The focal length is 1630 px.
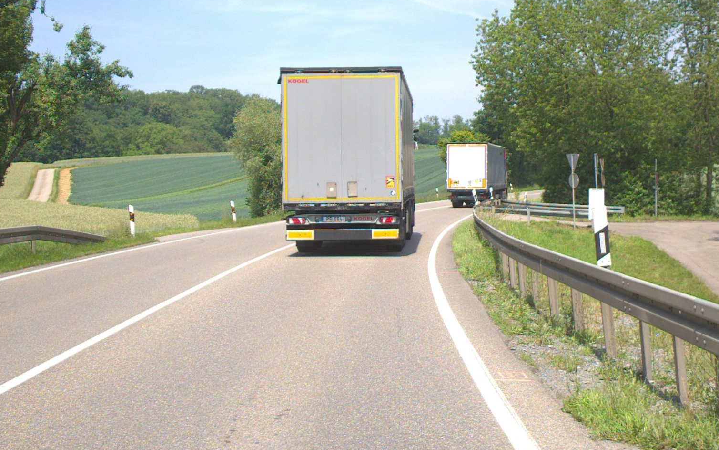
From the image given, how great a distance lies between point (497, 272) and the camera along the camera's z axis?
27.2m

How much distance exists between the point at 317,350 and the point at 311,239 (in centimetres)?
1858

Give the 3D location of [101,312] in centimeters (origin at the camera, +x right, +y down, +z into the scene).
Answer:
(-313, 105, 1982)

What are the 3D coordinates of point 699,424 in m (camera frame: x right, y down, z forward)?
(2.08, 1.21, 10.01)

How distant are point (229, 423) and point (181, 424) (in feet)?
1.01

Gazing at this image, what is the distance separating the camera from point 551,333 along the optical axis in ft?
54.6

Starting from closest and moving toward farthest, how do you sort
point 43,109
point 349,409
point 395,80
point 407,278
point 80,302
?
point 349,409 → point 80,302 → point 407,278 → point 395,80 → point 43,109

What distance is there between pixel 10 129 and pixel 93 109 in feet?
12.6

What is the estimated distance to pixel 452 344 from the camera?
51.7 ft

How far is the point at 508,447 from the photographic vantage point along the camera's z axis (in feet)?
31.8

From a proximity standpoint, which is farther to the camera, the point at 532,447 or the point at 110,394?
the point at 110,394

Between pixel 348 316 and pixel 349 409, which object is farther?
pixel 348 316

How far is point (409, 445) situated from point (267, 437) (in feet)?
3.08

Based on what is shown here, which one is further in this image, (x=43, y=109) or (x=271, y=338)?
(x=43, y=109)

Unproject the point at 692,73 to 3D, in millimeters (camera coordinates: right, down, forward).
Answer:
(16076, -7264, 78798)

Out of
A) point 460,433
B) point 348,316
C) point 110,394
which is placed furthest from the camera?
point 348,316

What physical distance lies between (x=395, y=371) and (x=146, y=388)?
2.21 meters

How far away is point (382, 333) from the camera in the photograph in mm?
16962

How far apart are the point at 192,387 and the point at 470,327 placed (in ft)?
19.0

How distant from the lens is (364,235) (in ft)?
110

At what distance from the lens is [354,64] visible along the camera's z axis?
33.3 metres

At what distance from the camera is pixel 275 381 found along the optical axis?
504 inches

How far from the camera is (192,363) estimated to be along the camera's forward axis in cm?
1426
